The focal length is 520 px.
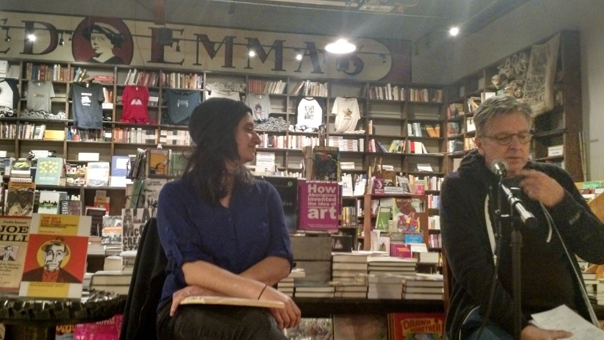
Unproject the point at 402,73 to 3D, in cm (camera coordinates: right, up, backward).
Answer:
(160, 154, -837)

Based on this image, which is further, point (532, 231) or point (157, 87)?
point (157, 87)

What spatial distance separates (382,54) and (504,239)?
7.11 metres

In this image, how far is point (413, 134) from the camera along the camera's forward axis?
8051mm

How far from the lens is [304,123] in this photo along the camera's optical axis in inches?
300

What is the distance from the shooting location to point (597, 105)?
211 inches

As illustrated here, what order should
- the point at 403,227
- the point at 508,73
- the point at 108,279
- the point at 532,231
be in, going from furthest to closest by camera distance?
1. the point at 508,73
2. the point at 403,227
3. the point at 108,279
4. the point at 532,231

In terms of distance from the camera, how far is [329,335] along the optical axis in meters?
2.50

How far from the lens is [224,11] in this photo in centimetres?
799

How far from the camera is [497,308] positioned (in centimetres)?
155

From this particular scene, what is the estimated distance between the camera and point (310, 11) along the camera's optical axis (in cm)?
830

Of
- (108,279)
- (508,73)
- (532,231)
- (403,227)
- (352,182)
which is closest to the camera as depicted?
(532,231)

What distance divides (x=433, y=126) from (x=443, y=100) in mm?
424

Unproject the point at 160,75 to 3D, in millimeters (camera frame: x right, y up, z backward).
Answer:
(-1983, 1325, -7274)

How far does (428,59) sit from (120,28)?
4809 millimetres

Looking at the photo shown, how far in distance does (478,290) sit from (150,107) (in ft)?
21.0

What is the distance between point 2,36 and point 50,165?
207 centimetres

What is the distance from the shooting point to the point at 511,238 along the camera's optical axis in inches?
54.7

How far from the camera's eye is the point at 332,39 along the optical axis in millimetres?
8197

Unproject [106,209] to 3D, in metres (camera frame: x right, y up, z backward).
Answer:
(-2.44, -0.49, -6.48)

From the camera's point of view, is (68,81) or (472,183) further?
(68,81)

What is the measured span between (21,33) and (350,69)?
4770 millimetres
